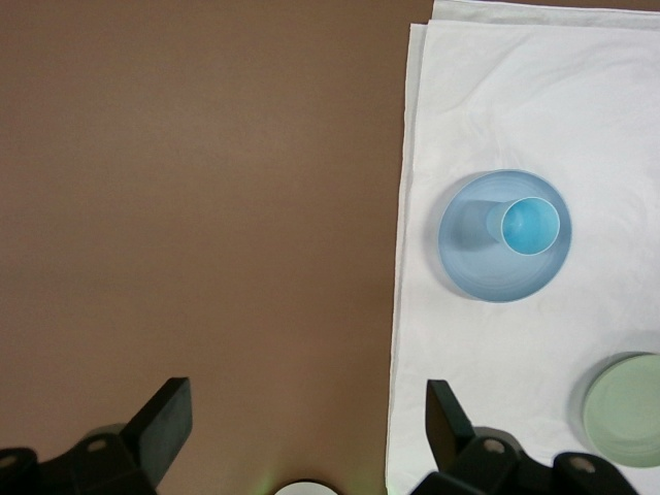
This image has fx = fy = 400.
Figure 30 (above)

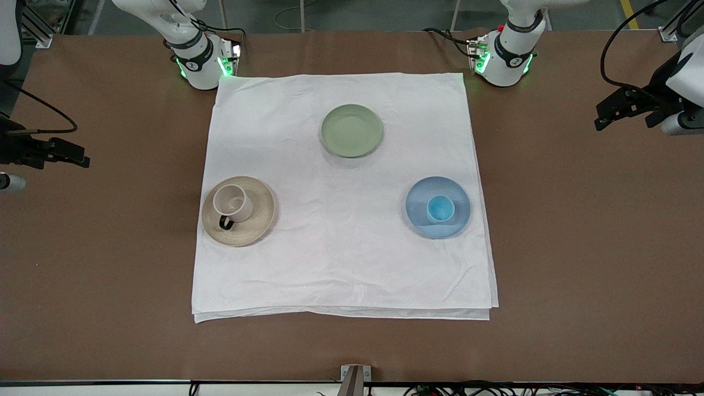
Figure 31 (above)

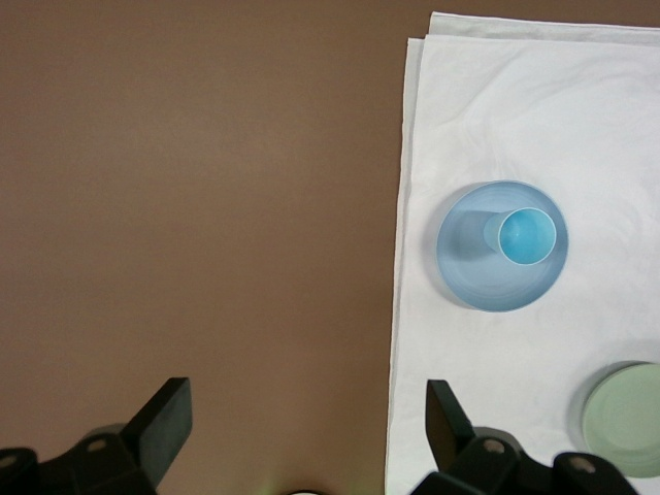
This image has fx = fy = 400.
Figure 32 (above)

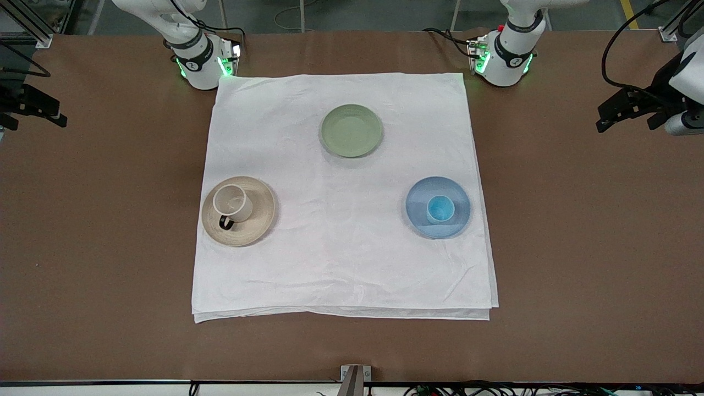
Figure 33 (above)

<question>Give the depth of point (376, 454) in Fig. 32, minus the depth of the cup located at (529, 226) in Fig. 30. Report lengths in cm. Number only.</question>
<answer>11.1</answer>
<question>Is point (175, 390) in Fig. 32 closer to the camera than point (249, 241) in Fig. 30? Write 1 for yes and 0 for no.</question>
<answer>1</answer>
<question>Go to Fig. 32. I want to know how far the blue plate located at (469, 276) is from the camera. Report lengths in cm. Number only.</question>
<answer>60.5</answer>
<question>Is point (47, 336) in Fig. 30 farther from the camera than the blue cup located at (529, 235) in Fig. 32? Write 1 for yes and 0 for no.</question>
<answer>1</answer>
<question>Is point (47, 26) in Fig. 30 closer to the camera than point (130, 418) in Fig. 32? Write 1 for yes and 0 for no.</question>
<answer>1</answer>
